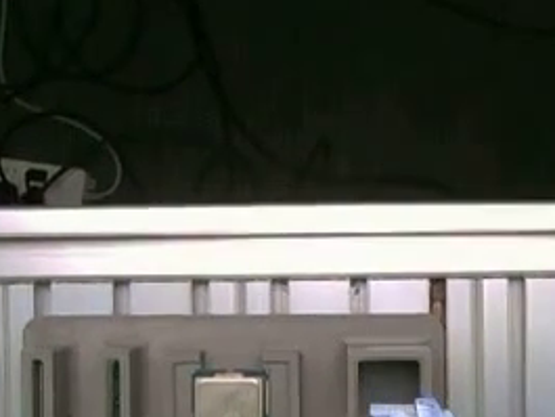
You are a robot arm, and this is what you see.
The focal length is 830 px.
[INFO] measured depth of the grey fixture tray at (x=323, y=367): 40 centimetres
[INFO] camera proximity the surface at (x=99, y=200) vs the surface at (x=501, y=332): the surface at (x=501, y=332)
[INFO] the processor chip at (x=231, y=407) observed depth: 40 centimetres
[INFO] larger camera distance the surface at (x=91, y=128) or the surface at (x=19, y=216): the surface at (x=91, y=128)
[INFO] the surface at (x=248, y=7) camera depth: 129 centimetres
